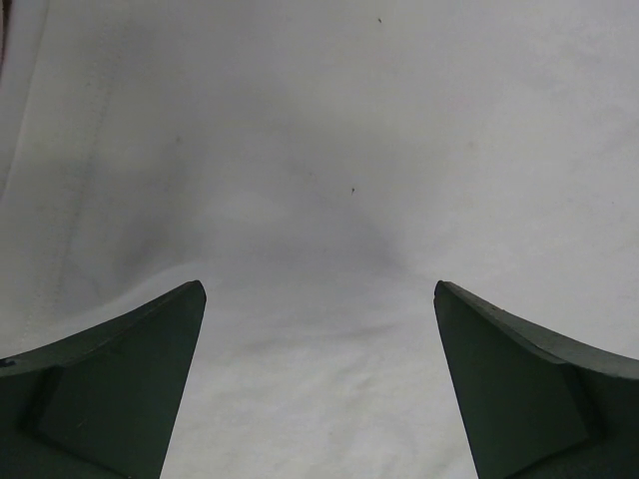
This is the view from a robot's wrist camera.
- Judging from the image, how far is the spot at pixel <626, 339> from the spot at pixel <280, 160>? Use mm. Answer in JSON.
- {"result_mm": 200}
- Which is the more faraway one, the spot at pixel <626, 339> or the spot at pixel <135, 456>? Answer in JSON.
- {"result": "spot at pixel <626, 339>"}
- Not the pixel distance, the real one: how far is the spot at pixel <88, 353> from the spot at pixel <328, 263>? Use mm. Answer in JSON.
- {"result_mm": 106}
- how far is the spot at pixel <389, 323> from the spot at pixel <135, 456> in real life
Use mm. Answer in JSON.
- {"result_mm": 120}
- Give me the depth of the spot at pixel <389, 323>. Use mm. Answer in JSON.
- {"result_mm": 184}
